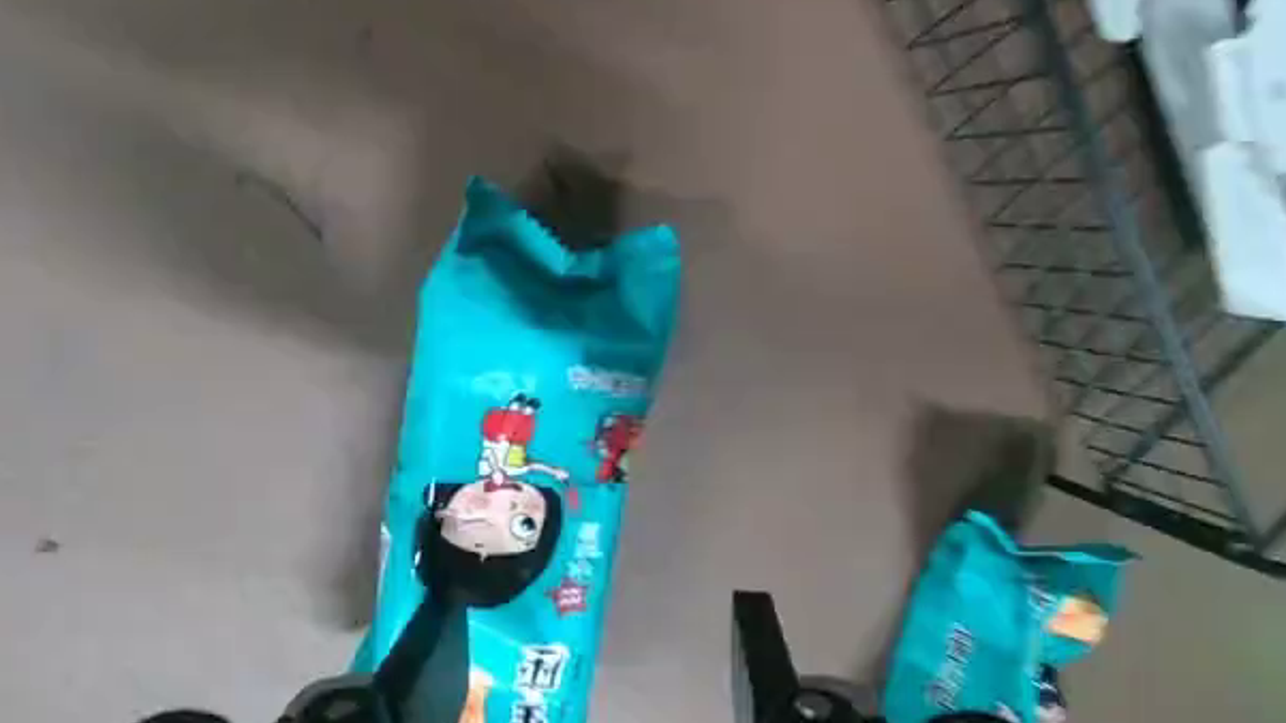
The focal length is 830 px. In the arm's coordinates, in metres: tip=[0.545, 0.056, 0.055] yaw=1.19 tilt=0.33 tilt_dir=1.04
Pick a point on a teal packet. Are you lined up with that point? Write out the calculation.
Teal packet: at (540, 349)
Spot straight below the gripper: (580, 582)
Offset right in the picture ~ -0.007 m
Offset up in the picture ~ 0.049 m
Picture right, in the arm's axes = (cos(yaw), sin(yaw)) = (cos(1.19), sin(1.19)) = (0.372, 0.928)
Picture up, in the arm's axes = (-sin(yaw), cos(yaw)) = (-0.928, 0.372)
Move = offset right * picture right + offset up * picture up = -0.007 * (0.372, 0.928) + 0.049 * (-0.928, 0.372) = (-0.048, 0.012) m
New position = tip + move = (0.545, 0.056) + (-0.048, 0.012) = (0.497, 0.068) m
Distance to move = sqrt((-0.048)**2 + 0.012**2) = 0.049 m
Lined up (within 0.02 m)? 0.049 >= 0.02, so no
